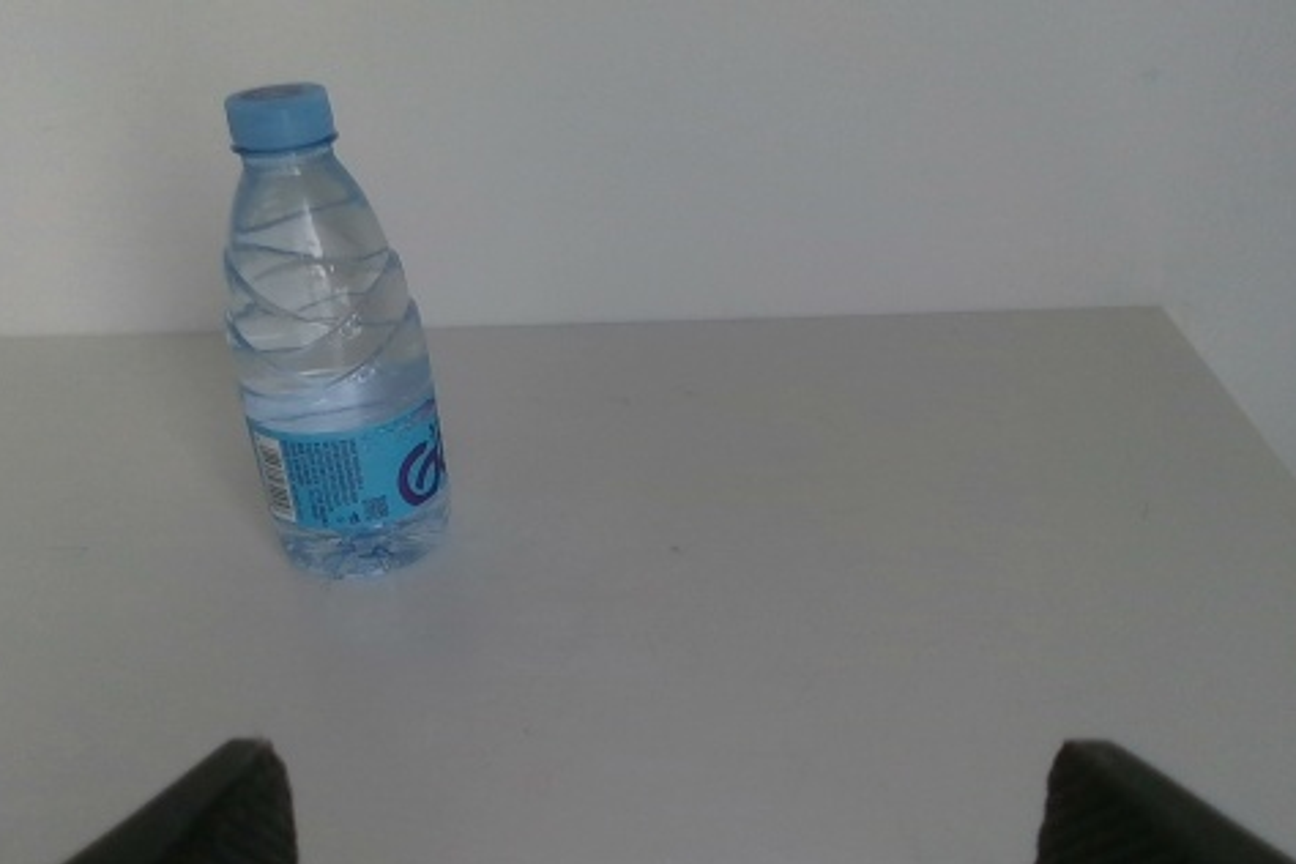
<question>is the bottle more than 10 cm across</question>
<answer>No.</answer>
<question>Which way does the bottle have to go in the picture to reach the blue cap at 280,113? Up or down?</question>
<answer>up</answer>
